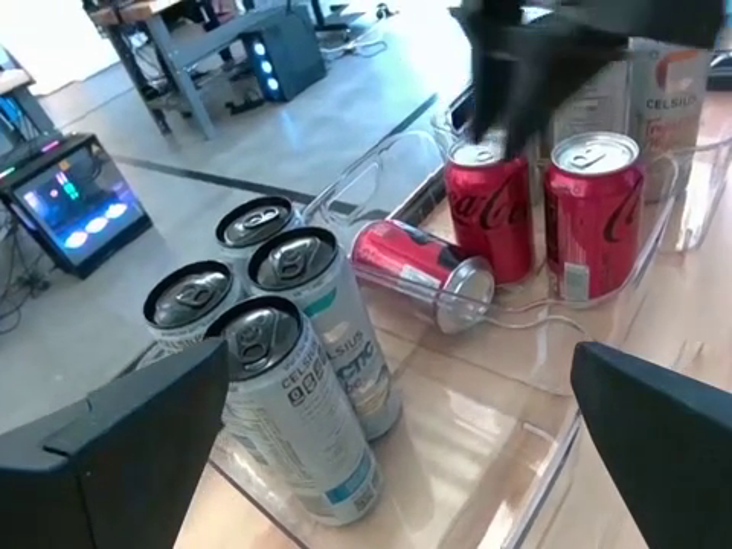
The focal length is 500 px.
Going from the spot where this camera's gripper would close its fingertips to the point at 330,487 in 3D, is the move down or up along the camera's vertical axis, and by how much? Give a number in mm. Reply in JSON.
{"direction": "down", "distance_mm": 108}

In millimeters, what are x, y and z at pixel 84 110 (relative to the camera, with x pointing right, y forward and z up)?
(-2461, 4260, 1433)

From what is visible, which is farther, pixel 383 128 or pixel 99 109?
pixel 99 109

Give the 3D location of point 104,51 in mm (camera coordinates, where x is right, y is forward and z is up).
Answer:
(-2405, 4482, 2054)

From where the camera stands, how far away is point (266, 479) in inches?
14.32

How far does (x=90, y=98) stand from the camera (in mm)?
4341

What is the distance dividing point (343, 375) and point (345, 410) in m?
0.03

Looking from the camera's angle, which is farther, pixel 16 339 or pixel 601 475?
pixel 16 339

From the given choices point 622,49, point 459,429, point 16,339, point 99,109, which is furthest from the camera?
point 99,109

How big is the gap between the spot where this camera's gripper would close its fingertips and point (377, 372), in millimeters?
230

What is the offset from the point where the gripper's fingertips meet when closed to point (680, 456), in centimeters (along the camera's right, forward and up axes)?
(4.0, -3.3, -0.8)

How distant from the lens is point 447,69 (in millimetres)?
3079

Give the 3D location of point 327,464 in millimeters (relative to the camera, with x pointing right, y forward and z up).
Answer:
(-22, 282, -109)

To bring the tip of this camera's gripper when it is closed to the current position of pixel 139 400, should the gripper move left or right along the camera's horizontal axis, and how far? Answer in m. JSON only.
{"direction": "left", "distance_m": 0.043}

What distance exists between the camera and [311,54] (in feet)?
11.57

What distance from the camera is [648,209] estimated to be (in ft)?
1.53

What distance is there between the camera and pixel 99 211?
2426 mm

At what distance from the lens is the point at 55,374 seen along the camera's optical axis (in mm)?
1874

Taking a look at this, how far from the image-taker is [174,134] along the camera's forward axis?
3.53 meters

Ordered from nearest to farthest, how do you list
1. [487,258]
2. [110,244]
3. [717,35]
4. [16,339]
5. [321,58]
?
[717,35], [487,258], [16,339], [110,244], [321,58]

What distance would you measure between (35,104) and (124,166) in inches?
35.81

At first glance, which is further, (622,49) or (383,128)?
(383,128)

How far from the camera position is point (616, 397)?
9.2 centimetres

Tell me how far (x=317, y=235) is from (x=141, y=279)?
7.083 feet

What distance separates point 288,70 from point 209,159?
918mm

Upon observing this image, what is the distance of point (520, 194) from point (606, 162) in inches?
2.81

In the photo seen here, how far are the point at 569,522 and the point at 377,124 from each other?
265.0 cm
